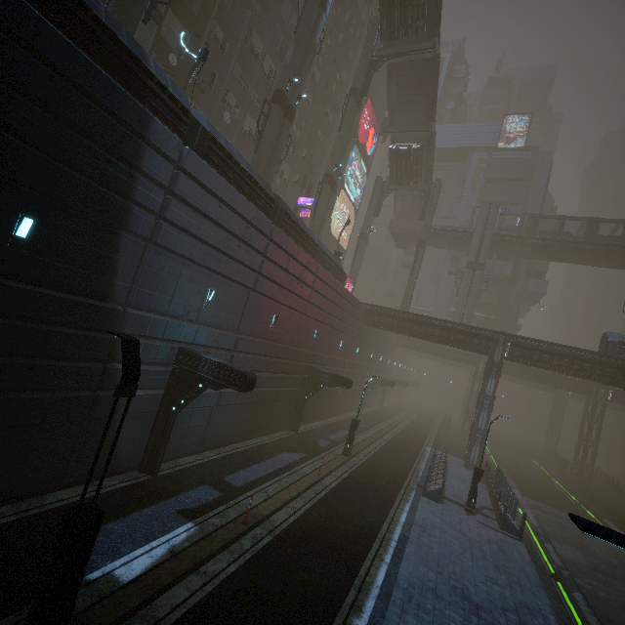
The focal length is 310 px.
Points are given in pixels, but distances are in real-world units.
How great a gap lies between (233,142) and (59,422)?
24.6m

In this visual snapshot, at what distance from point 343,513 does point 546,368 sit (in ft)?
76.2

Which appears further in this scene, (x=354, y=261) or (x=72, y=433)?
(x=354, y=261)

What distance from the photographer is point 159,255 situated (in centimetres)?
1109

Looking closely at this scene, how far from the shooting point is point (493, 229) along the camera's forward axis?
130 feet

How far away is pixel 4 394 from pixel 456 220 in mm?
61294

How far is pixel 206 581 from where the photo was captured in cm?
797

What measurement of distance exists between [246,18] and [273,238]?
21432 millimetres

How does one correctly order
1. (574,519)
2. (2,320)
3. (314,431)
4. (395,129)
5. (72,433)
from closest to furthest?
(574,519)
(2,320)
(72,433)
(314,431)
(395,129)

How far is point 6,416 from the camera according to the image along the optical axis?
8047 mm

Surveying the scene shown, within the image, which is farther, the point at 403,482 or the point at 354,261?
the point at 354,261

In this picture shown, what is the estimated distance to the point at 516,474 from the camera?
35562 mm

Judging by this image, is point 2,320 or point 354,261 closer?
point 2,320

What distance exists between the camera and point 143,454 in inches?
472

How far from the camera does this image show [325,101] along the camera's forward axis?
35.6 metres

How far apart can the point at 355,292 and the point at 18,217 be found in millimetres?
68026

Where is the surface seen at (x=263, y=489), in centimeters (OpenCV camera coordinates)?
(-211, 757, 1335)

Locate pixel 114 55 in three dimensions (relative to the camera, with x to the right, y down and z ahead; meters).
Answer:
(-5.78, -7.53, 9.14)

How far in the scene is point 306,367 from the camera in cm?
2314

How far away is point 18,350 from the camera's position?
797 cm

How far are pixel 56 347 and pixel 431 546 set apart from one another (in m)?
15.3

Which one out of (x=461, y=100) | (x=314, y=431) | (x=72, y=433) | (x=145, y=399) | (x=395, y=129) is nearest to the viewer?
(x=72, y=433)

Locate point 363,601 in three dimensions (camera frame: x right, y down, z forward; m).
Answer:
(1.45, 8.17, 8.85)
